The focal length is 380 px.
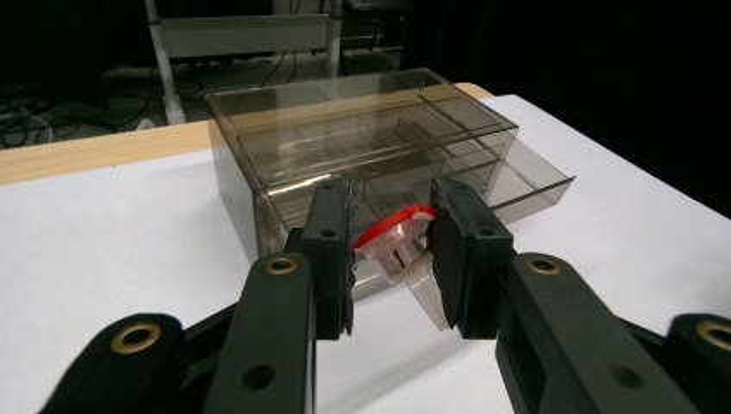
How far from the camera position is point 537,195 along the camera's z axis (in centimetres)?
27.1

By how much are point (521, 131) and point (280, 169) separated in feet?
1.357

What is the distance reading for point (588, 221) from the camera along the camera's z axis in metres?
0.409

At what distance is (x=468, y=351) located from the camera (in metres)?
0.276

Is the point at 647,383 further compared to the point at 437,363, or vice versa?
the point at 437,363

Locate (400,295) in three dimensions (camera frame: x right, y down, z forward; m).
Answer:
(0.028, 0.072, 0.304)

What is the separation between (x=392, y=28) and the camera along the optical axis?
2.554m

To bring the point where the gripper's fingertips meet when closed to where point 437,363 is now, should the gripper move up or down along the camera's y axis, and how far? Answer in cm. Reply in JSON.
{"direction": "down", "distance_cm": 10.3}

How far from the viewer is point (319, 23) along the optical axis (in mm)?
1659

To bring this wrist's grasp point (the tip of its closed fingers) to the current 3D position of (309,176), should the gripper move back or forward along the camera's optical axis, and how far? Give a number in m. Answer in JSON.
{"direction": "forward", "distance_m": 0.135}

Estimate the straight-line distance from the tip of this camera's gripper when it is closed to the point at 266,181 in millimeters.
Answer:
138

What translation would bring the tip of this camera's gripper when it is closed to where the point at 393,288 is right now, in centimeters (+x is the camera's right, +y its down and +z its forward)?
(1.4, 6.0, 19.4)

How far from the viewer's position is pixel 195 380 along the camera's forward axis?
63mm

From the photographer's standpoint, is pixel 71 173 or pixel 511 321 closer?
pixel 511 321

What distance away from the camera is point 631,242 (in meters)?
0.393

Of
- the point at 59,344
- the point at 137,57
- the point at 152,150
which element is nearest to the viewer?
the point at 59,344

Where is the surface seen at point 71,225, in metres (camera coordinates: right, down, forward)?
(-0.249, 0.015, 0.315)

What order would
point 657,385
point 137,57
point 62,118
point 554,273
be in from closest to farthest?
point 657,385
point 554,273
point 62,118
point 137,57

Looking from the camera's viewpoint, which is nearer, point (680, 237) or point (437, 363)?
point (437, 363)

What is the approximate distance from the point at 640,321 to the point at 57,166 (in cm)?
58.3

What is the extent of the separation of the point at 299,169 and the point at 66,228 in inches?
8.61

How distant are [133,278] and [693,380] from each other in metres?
0.322

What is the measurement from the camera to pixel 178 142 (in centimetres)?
44.9

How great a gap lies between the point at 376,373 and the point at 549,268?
0.207m

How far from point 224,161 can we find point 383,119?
154mm

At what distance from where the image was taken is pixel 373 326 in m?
0.280

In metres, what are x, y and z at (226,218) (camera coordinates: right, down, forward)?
(-0.128, 0.010, 0.343)
